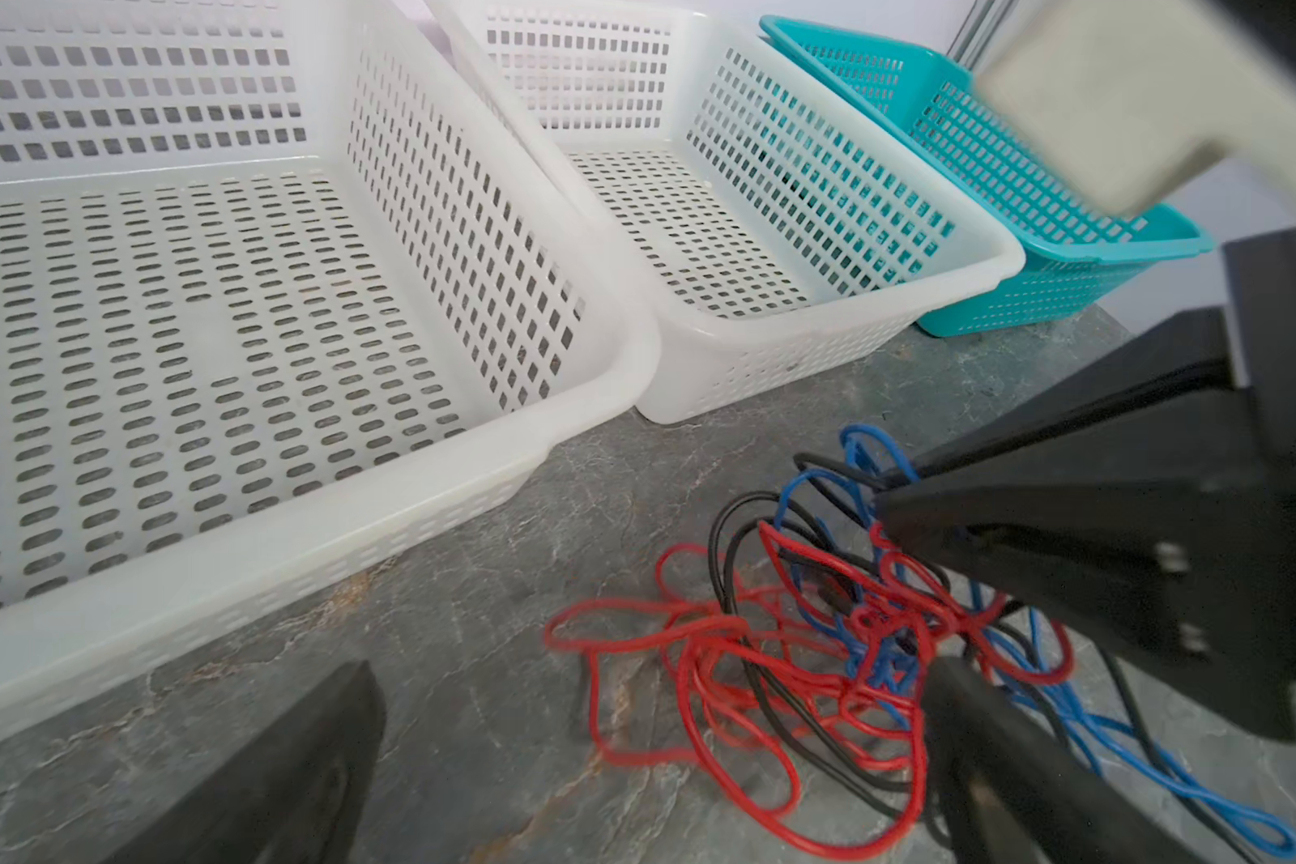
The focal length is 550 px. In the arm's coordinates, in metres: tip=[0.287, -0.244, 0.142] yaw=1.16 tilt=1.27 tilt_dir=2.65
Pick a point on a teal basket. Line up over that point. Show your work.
Teal basket: at (1096, 254)
Going straight down, the gripper lands at: (537, 833)
Gap right in the image ≈ 0.301 m
Gap up in the image ≈ 0.264 m
Image right, in the arm's axes = (cos(yaw), sin(yaw)) = (cos(1.16), sin(1.16)) = (0.399, 0.917)
Image up, in the arm's axes = (-sin(yaw), cos(yaw)) = (-0.917, 0.399)
Move = gap right × image right + gap up × image up = 0.301 × (0.399, 0.917) + 0.264 × (-0.917, 0.399) = (-0.122, 0.381) m
Goal = tip + move = (0.287, -0.244) + (-0.122, 0.381) = (0.165, 0.137) m
Distance to move = √((-0.122)² + 0.381²) = 0.400 m
Lined up before moving (within 0.02 m)? 0.400 ≥ 0.02, so no
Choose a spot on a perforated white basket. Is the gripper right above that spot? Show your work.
Perforated white basket: at (221, 264)
Going straight down, the gripper lands at: (537, 833)
Gap right in the image ≈ -0.198 m
Gap up in the image ≈ 0.218 m
Image right, in the arm's axes = (cos(yaw), sin(yaw)) = (cos(1.16), sin(1.16)) = (0.399, 0.917)
Image up, in the arm's axes = (-sin(yaw), cos(yaw)) = (-0.917, 0.399)
Move = gap right × image right + gap up × image up = -0.198 × (0.399, 0.917) + 0.218 × (-0.917, 0.399) = (-0.279, -0.095) m
Goal = tip + move = (0.287, -0.244) + (-0.279, -0.095) = (0.008, -0.339) m
Distance to move = √((-0.279)² + (-0.095)²) = 0.295 m
Lined up (within 0.02 m)? 0.295 ≥ 0.02, so no
